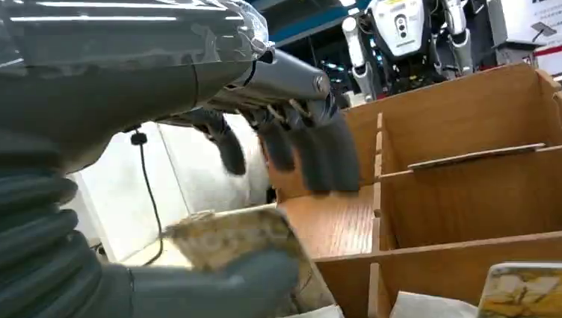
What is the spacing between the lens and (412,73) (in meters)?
1.76

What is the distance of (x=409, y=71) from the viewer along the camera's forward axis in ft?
5.78

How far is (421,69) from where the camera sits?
1744 millimetres

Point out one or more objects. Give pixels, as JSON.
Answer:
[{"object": "yellowish card", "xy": [231, 237]}]

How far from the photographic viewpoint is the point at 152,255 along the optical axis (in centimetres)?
52.6
